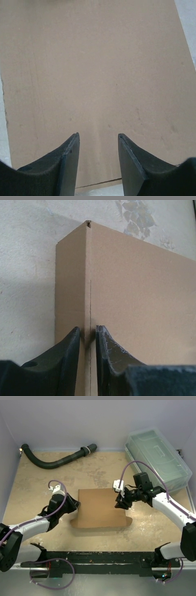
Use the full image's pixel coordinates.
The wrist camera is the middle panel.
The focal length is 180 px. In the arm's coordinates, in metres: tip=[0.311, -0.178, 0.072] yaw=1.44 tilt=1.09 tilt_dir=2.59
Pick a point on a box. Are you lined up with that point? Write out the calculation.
Box: pixel (148, 302)
Spot straight below the gripper: (90, 328)
Offset right in the picture: about 0.080 m
Offset up in the picture: about 0.028 m
Picture right, in the arm's axes = (cos(yaw), sin(yaw)) = (cos(1.44), sin(1.44)) = (0.130, 0.991)
Picture up, in the arm's axes = (-sin(yaw), cos(yaw)) = (-0.991, 0.130)
Move = offset right * picture right + offset up * picture up = 0.080 * (0.130, 0.991) + 0.028 * (-0.991, 0.130) = (-0.017, 0.083) m
Goal = tip + move = (0.311, -0.178) + (-0.017, 0.083) = (0.294, -0.095) m
Length of the move = sqrt((-0.017)^2 + 0.083^2) = 0.085 m
Lined up (within 0.02 m)? 0.085 >= 0.02, so no
